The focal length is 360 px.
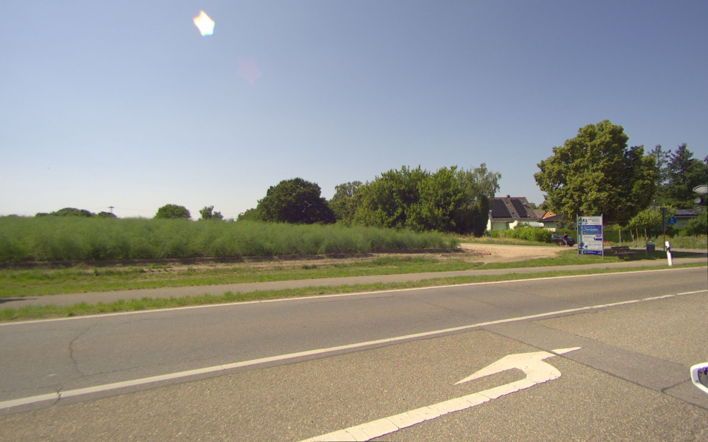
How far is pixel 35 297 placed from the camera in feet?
29.3

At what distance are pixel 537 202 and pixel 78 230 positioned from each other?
104 feet

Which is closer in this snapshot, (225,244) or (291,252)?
(225,244)

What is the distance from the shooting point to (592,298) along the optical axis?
7808 mm

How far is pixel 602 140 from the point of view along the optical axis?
26.0 meters

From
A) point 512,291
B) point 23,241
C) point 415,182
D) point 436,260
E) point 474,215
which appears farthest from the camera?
point 415,182

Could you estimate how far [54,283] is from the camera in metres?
11.8

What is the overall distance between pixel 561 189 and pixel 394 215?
125 ft

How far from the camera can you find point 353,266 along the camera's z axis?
17.6 meters

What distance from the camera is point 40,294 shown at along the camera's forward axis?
948 centimetres

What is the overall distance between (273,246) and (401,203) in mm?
48107

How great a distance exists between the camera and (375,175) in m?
71.4

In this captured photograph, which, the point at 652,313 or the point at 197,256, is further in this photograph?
the point at 197,256

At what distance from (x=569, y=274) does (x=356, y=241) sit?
37.2ft

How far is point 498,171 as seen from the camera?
58778mm

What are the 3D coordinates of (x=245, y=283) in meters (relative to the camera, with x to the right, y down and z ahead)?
(-3.48, 1.81, 11.37)

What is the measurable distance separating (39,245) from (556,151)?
32.2 meters

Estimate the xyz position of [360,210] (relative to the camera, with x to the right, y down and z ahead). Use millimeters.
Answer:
(717, -2264, 67550)

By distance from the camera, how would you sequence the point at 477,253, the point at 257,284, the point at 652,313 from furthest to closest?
the point at 477,253 → the point at 257,284 → the point at 652,313

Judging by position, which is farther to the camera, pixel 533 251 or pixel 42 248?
pixel 533 251

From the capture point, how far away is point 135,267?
14.0m

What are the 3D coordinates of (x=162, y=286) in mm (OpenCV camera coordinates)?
(-5866, 1818, 10968)

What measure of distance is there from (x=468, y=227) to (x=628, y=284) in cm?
5122
